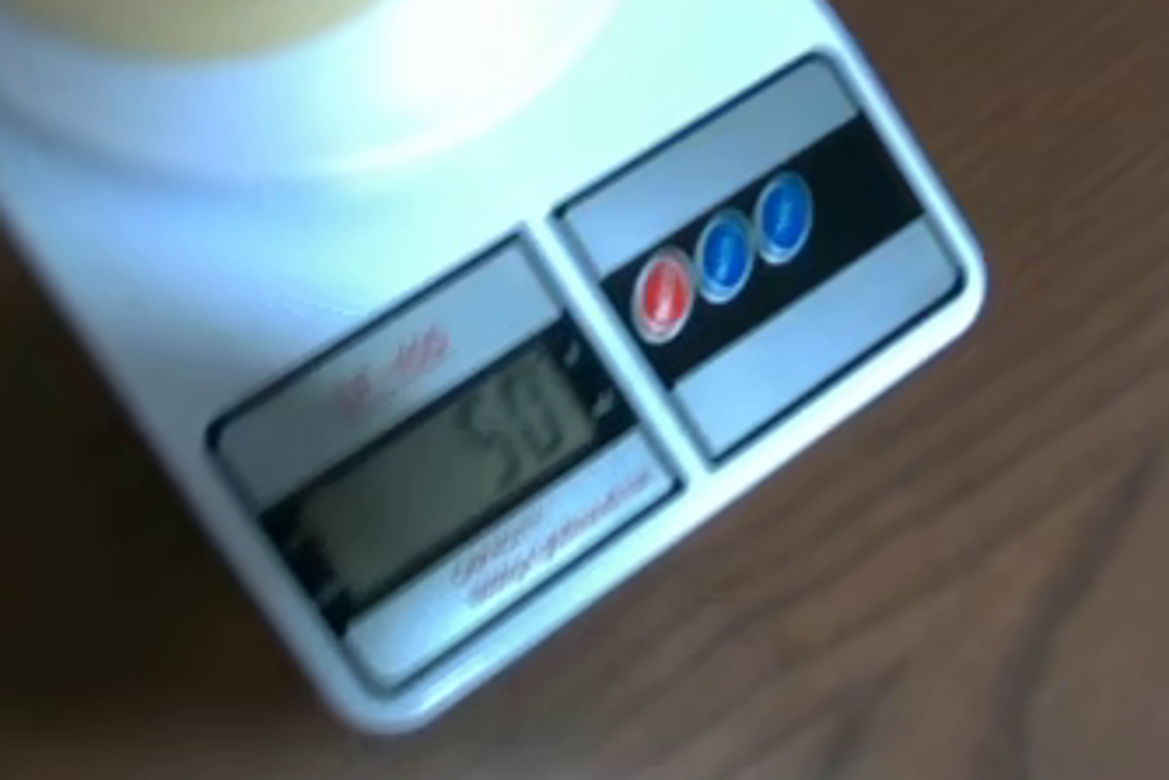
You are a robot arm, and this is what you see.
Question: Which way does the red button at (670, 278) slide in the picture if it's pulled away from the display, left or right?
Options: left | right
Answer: right

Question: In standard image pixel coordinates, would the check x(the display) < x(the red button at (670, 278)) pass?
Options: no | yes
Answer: yes

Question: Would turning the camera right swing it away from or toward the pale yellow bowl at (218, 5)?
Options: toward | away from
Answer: away from

